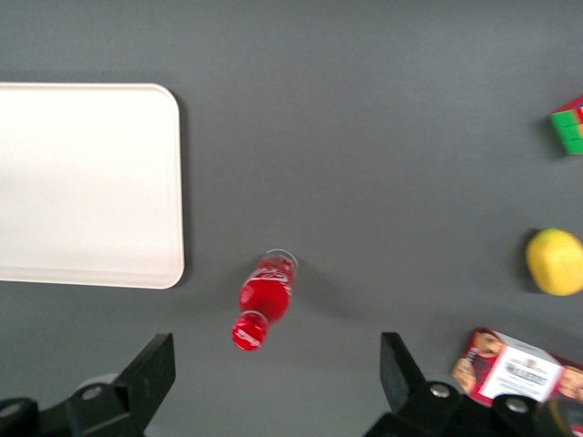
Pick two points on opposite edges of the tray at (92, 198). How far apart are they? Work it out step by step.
Actual span ≈ 26.8 cm
Edge pixels: (92, 84), (92, 284)
Span in pixels = 284 − 84 = 200 px
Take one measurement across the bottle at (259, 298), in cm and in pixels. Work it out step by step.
Actual span ≈ 4.9 cm
Edge pixels: (241, 292), (287, 308)
Span in pixels = √((287 − 241)² + (308 − 292)²) = 49 px
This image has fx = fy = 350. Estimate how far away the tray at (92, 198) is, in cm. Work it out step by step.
Distance from the camera = focal length × actual span ÷ span in pixels = 350 × 26.8 ÷ 200 = 46.9 cm
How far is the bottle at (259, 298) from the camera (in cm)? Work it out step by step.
Distance from the camera = focal length × actual span ÷ span in pixels = 350 × 4.9 ÷ 49 = 35.0 cm
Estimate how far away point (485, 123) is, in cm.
42.2
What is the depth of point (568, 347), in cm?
46.1
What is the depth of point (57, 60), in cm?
44.2
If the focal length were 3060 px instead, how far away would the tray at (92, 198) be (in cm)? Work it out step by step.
Distance from the camera = focal length × actual span ÷ span in pixels = 3060 × 26.8 ÷ 200 = 410.0 cm
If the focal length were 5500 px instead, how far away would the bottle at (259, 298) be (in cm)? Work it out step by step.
Distance from the camera = focal length × actual span ÷ span in pixels = 5500 × 4.9 ÷ 49 = 550.0 cm
